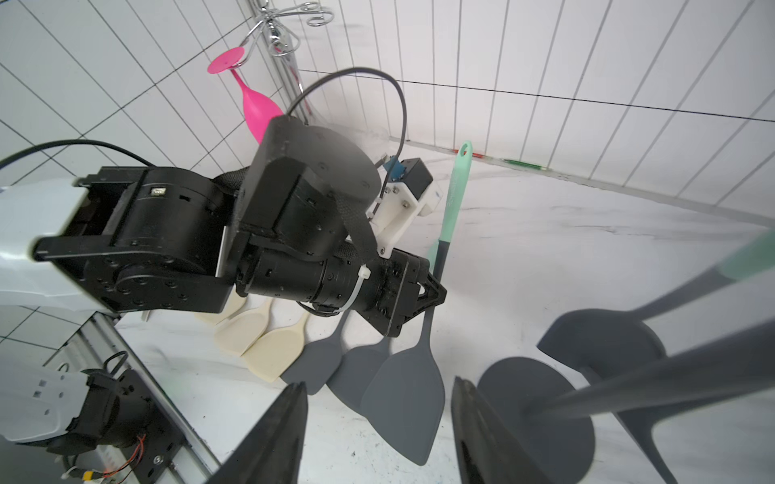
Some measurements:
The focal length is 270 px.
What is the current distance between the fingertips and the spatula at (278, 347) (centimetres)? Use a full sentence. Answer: The straight-line distance between the gripper tips and the spatula at (278, 347) is 41.7 cm.
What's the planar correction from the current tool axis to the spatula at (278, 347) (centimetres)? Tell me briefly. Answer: Move the gripper 16.9 cm left and 26.6 cm down.
